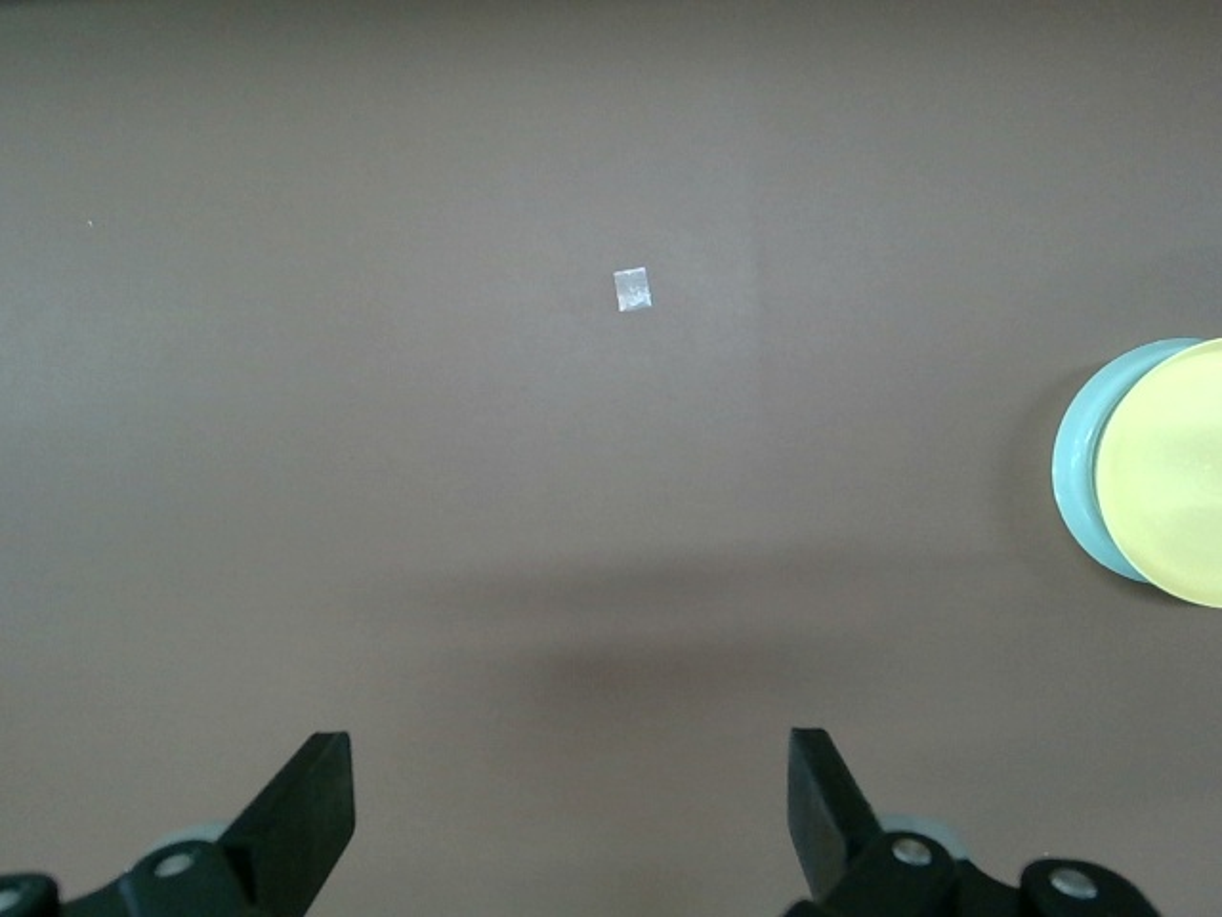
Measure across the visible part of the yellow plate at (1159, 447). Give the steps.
Physical size ≈ 14.8 cm
Edge pixels: (1158, 365), (1158, 585)
Apparent size = 585 - 365 = 220 px
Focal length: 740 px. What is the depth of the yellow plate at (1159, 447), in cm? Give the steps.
Distance = focal length * physical size / apparent size = 740 * 14.8 / 220 = 49.8 cm
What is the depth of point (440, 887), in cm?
59.8
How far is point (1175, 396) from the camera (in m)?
0.489
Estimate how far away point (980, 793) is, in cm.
56.5
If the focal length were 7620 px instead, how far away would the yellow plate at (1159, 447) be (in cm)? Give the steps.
Distance = focal length * physical size / apparent size = 7620 * 14.8 / 220 = 512.6 cm
